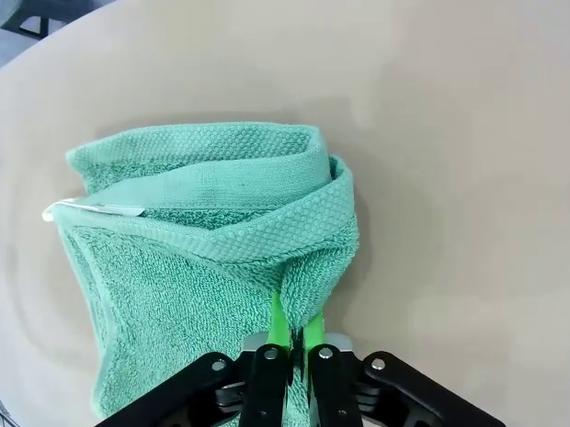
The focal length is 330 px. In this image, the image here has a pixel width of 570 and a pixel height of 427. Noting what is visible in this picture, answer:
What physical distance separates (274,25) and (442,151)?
3.82 inches

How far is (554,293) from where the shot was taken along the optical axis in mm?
127

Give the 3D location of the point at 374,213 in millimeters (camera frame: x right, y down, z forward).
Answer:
(41, 0, 147)

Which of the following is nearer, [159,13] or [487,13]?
[487,13]

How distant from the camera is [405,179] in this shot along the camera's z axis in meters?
0.140

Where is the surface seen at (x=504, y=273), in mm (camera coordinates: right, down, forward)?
(105, 28, 134)

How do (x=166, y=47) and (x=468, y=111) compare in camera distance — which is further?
(x=166, y=47)

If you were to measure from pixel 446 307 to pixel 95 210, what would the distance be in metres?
0.180

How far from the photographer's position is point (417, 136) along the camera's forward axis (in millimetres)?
134

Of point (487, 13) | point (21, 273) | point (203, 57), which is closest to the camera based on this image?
point (487, 13)

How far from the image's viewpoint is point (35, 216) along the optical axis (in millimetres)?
225

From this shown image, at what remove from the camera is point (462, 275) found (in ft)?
0.462

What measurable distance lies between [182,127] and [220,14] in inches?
2.50

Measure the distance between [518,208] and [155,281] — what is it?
7.00 inches

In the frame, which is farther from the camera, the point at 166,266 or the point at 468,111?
the point at 166,266

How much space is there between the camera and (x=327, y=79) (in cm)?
14.0

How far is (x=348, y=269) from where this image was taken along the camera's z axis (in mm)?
157

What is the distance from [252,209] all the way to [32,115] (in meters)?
0.216

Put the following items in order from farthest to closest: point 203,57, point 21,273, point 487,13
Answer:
point 21,273 → point 203,57 → point 487,13

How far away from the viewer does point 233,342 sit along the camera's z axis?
0.499ft

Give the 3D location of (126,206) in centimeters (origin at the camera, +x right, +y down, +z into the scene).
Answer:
(-7.4, -0.4, 14.3)

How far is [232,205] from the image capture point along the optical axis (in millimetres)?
134

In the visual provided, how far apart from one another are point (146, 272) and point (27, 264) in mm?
199
